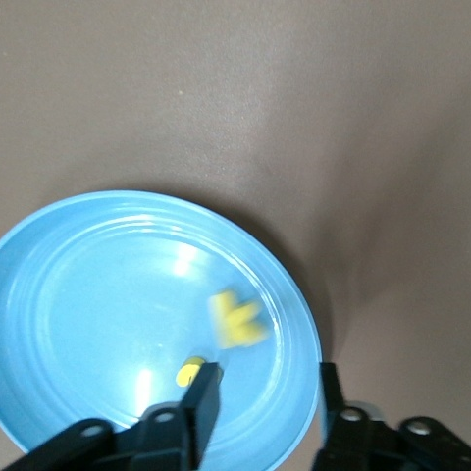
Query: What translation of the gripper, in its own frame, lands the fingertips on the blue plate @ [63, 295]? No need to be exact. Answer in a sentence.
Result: The move that takes the tool tip to the blue plate @ [63, 295], in its own frame, is 124 mm to the left, 24 mm up and 59 mm forward.
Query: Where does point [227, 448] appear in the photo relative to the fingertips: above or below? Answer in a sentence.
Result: Point [227, 448] appears below the fingertips in the photo.
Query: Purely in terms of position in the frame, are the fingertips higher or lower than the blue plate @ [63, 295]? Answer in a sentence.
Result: In the frame, the fingertips appear lower than the blue plate @ [63, 295].
